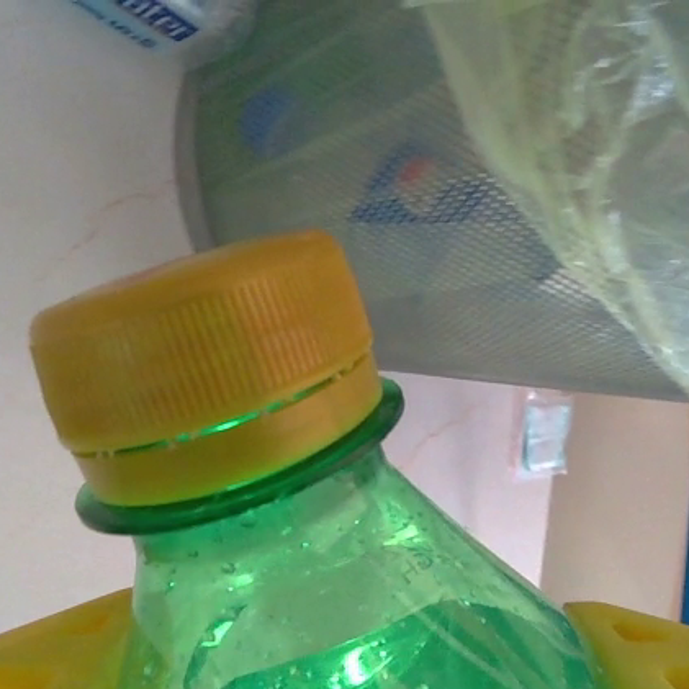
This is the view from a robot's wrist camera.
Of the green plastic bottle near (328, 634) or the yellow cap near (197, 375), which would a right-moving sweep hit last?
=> the green plastic bottle
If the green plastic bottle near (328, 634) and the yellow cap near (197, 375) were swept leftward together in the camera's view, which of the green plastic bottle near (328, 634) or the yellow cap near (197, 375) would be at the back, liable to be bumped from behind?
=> the green plastic bottle
